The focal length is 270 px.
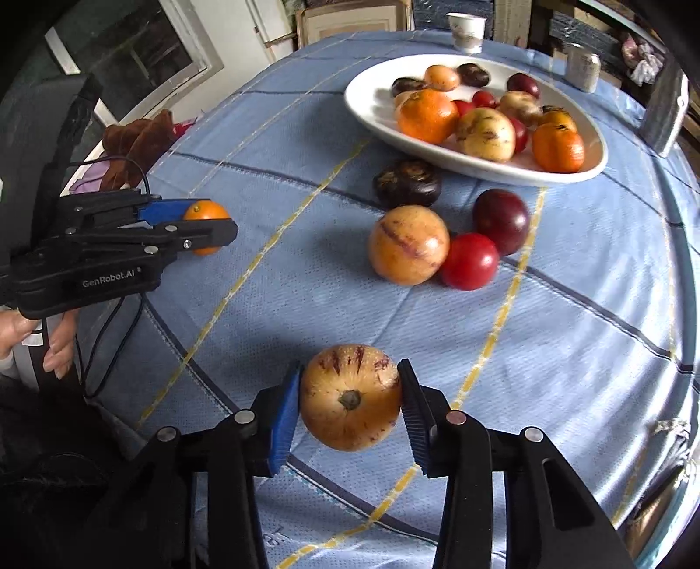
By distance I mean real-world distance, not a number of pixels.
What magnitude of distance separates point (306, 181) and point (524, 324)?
19.2 cm

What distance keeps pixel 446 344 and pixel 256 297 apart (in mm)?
121

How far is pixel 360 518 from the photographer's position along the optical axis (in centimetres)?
10.5

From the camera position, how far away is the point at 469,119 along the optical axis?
14.0cm

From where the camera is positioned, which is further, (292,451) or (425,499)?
(292,451)

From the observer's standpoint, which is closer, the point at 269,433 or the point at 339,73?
the point at 269,433

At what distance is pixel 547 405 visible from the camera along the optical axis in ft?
0.355

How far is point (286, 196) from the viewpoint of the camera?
204 millimetres

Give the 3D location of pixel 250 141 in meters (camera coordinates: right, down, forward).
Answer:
(-0.119, -0.186, 0.263)

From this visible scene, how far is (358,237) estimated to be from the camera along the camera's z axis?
0.173 m

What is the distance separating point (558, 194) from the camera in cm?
15.6

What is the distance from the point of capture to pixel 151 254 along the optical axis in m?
0.092

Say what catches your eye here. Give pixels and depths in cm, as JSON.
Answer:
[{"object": "striped melon", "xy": [350, 396], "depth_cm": 9.8}]

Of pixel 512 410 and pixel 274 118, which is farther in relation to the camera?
pixel 274 118

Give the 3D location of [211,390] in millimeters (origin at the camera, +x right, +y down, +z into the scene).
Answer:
(-90, 59, 150)

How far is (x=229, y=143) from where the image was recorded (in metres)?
0.274

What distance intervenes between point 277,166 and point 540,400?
0.275 m
